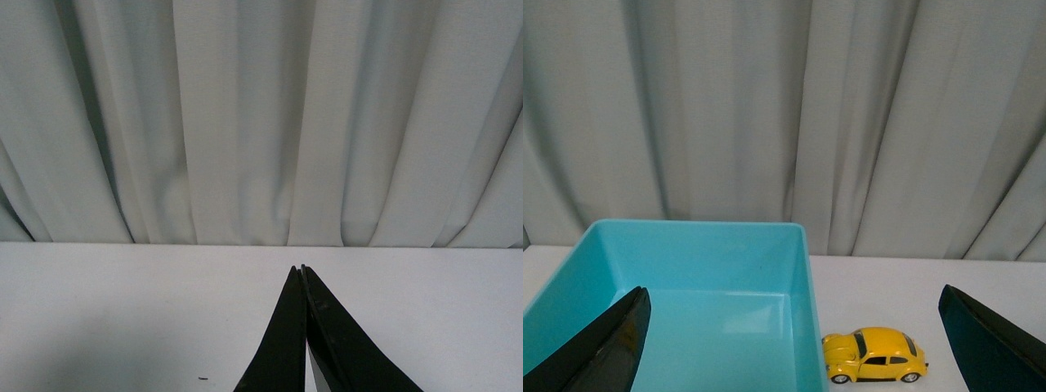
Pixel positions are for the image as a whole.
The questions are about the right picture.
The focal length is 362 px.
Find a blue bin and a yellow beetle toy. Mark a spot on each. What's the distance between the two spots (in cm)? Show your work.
Blue bin: at (806, 291), depth ≈ 32.3 cm
Yellow beetle toy: at (874, 356), depth ≈ 33.6 cm
Difference in the image plane ≈ 9.2 cm
Depth difference = 33.6 − 32.3 = 1.3 cm
Total distance = √(difference in the image plane² + depth difference²) = √(9.2² + 1.3²) = 9.3 cm
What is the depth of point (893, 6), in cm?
34.9
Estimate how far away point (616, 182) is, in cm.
45.1
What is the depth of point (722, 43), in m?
0.360
